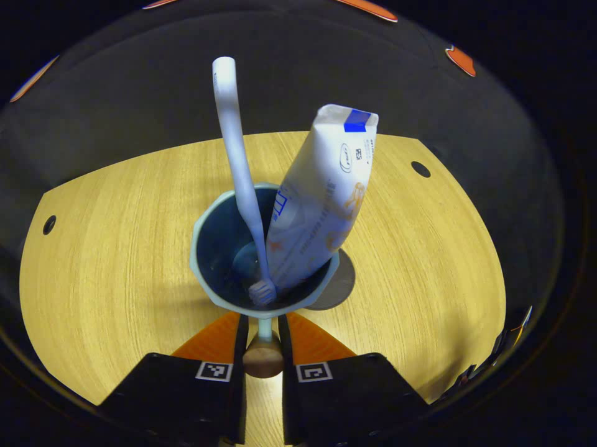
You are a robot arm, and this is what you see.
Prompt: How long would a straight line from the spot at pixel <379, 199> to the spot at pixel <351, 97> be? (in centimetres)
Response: 23.7

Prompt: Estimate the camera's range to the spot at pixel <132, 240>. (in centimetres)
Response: 23.0

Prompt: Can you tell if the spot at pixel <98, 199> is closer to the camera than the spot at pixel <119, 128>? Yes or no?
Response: No

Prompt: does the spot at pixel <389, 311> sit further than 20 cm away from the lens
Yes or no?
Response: Yes

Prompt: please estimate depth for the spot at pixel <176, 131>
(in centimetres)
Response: 29.3

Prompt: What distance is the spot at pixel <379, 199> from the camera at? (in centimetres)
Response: 33.3

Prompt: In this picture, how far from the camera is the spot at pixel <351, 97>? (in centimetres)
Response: 31.4

